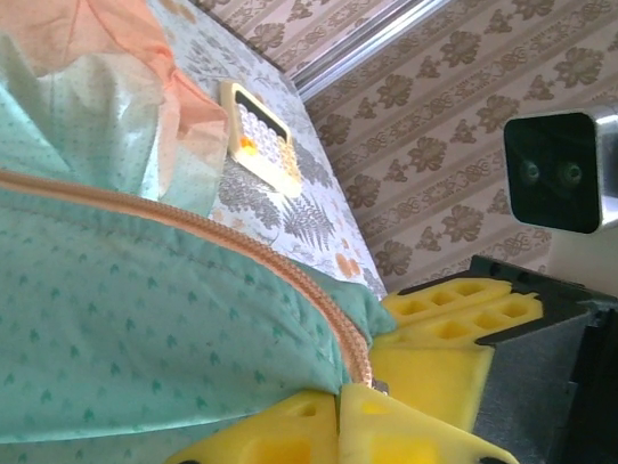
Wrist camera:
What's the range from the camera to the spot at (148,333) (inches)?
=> 4.0 in.
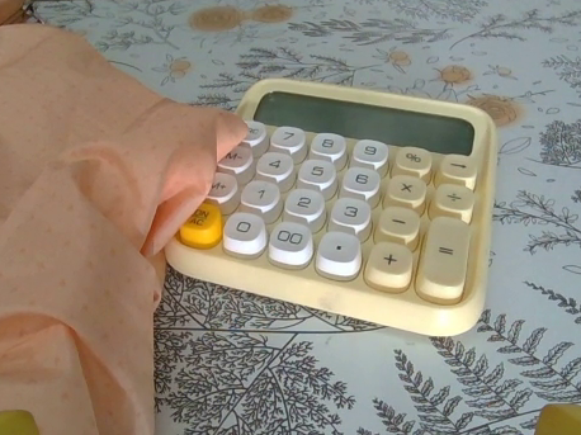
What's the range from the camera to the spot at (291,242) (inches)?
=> 7.2 in.
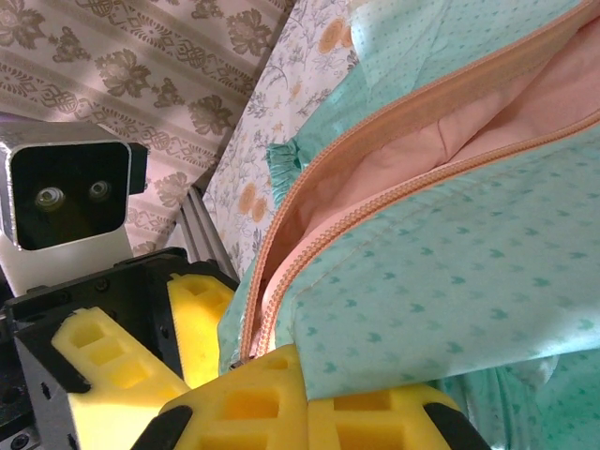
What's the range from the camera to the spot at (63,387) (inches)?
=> 4.0 in.
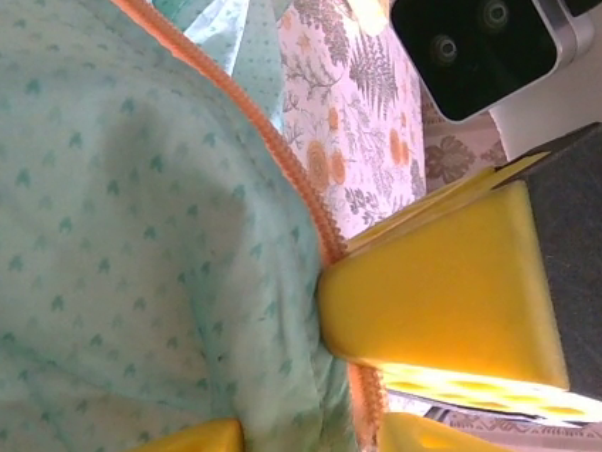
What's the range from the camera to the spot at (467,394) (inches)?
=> 4.0 in.
